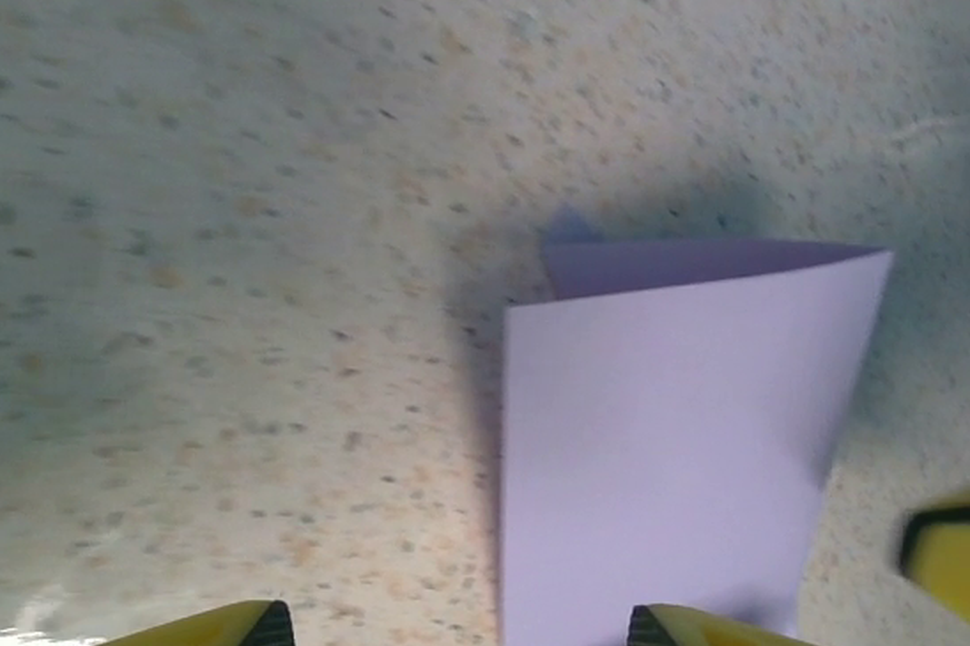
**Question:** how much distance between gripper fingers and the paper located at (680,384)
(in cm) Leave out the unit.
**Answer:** 8.6

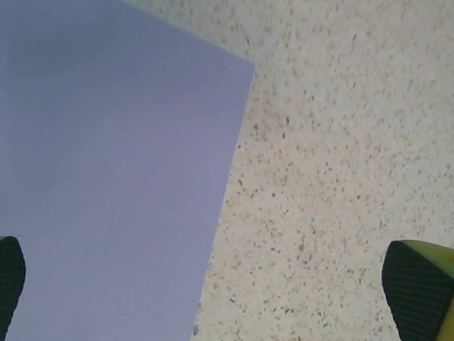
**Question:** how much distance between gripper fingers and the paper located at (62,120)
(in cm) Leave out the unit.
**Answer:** 13.4

